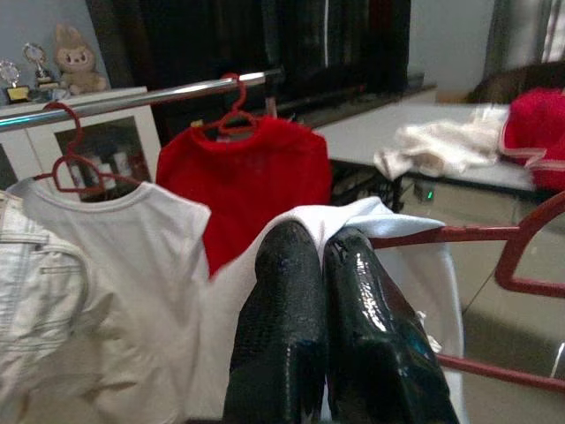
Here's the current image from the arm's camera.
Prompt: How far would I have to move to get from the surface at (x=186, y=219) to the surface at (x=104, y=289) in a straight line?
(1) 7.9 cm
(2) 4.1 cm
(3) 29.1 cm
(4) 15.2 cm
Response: (4) 15.2 cm

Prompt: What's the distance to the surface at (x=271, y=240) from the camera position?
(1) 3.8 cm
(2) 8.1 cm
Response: (2) 8.1 cm

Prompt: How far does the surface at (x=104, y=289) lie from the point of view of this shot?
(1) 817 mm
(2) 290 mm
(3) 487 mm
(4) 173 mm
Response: (3) 487 mm

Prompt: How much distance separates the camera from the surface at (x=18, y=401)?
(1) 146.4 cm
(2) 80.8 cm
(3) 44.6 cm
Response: (3) 44.6 cm

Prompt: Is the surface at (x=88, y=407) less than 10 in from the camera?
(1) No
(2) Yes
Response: (1) No

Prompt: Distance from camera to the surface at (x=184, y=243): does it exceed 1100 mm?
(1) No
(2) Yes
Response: (1) No

